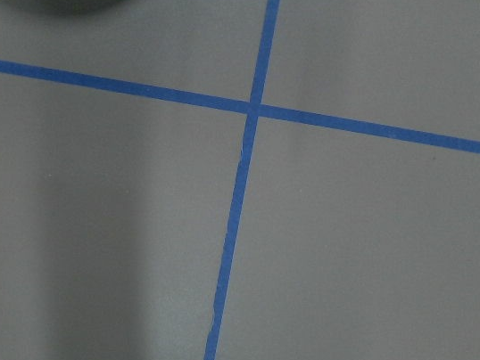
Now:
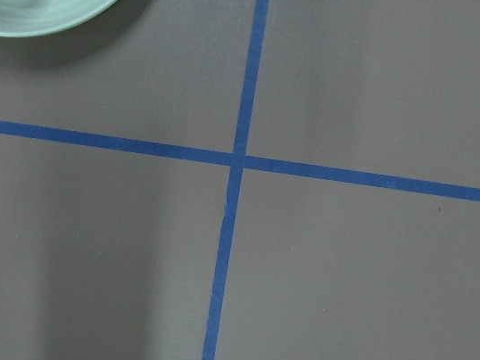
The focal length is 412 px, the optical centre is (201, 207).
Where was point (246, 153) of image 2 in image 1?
[261, 102]
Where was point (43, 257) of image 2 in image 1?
[74, 195]
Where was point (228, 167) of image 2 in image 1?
[245, 115]
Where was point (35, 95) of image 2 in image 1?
[66, 43]
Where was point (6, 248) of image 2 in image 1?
[40, 185]
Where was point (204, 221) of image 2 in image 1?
[222, 164]
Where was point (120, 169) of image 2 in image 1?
[145, 115]
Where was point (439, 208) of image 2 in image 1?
[434, 157]
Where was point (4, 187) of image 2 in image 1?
[37, 129]
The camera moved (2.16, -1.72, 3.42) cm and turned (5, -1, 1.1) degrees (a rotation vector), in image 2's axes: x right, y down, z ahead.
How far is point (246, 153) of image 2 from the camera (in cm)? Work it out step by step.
In image 1: (261, 102)
Lens distortion: small
Corrected for the turn = (261, 102) rotated by (-5, 1, -1.1) degrees = (266, 138)
Shift in x = 266 - 246 = 20 px
Pixels from centre = 266 - 201 = 65 px
Depth = (focal length × move right - pixels from centre × move ahead) / shift = (412 × 2.16 - 65 × 3.42) / 20 = (889.92 - 222.3) / 20 = 667.62 / 20 = 33.4 cm
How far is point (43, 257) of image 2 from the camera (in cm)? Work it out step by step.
In image 1: (74, 195)
Lens distortion: small
Corrected for the turn = (74, 195) rotated by (-5, 1, -1.1) degrees = (82, 233)
Shift in x = 82 - 43 = 39 px
Pixels from centre = 82 - 201 = -119 px
Depth = (focal length × move right - pixels from centre × move ahead) / shift = (412 × 2.16 - (-119) × 3.42) / 39 = (889.92 - (-406.98)) / 39 = 1296.9 / 39 = 33.3 cm
